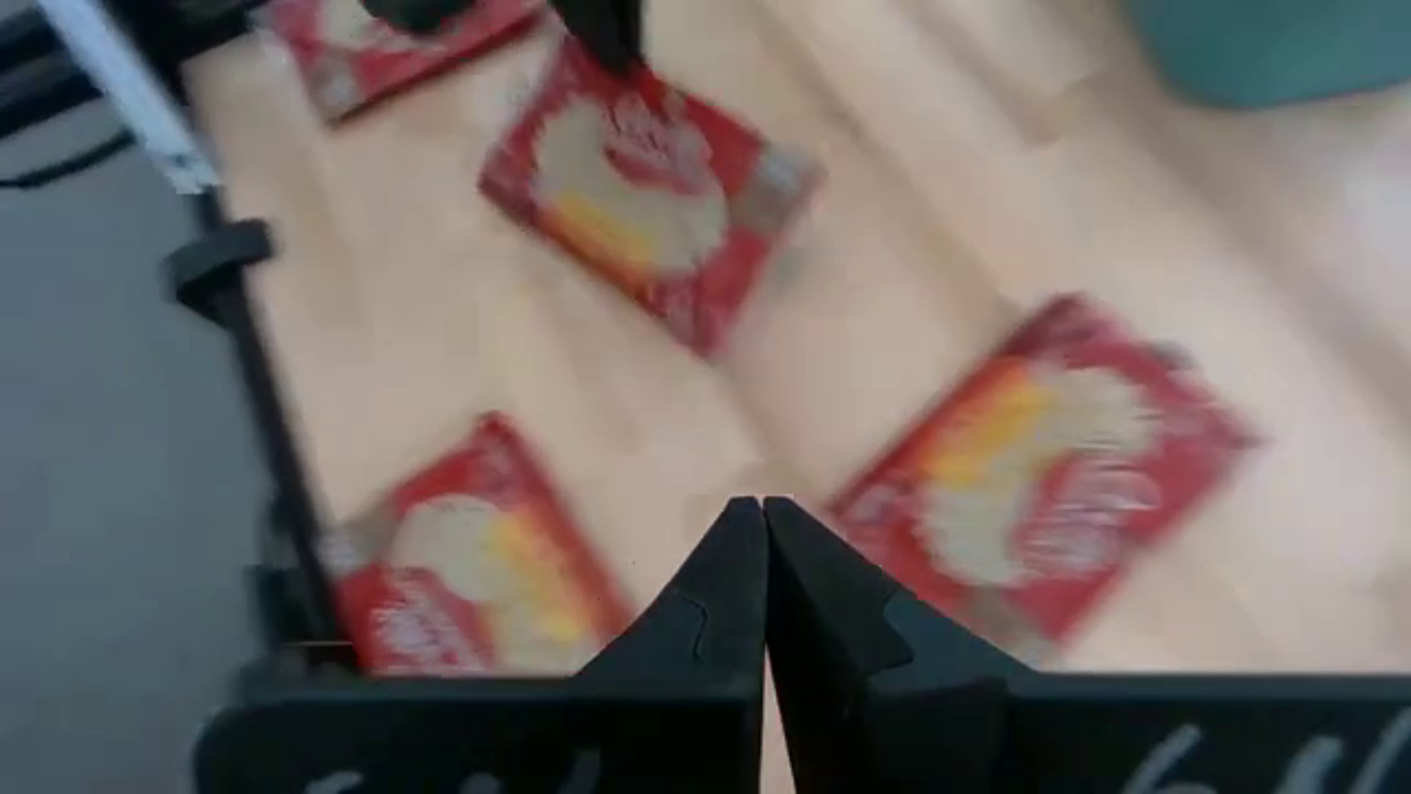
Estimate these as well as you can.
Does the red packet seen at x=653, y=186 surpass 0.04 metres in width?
Yes
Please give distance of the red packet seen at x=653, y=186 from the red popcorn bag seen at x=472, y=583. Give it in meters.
0.198 metres
